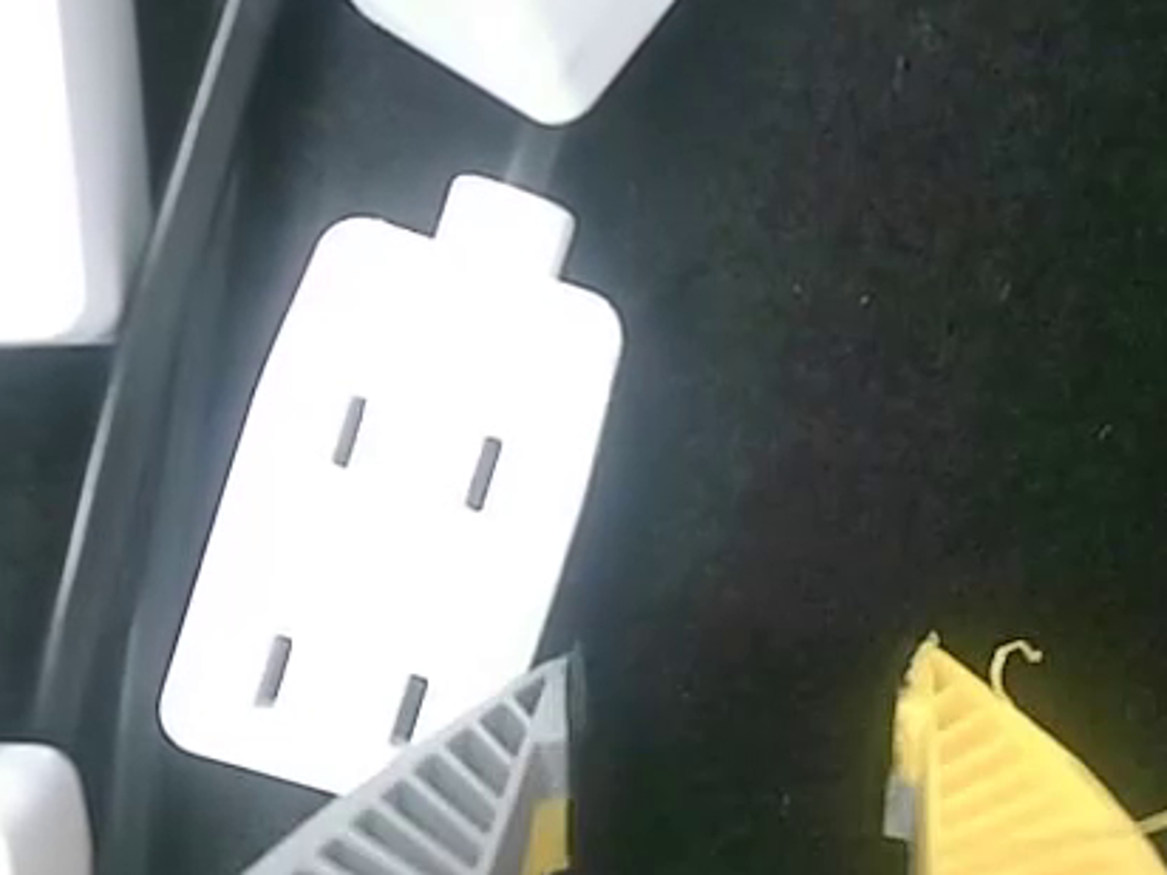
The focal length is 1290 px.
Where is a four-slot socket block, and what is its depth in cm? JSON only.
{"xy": [392, 550], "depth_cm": 10.9}
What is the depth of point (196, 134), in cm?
11.5
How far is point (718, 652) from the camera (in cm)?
13.5
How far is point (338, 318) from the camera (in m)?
0.108
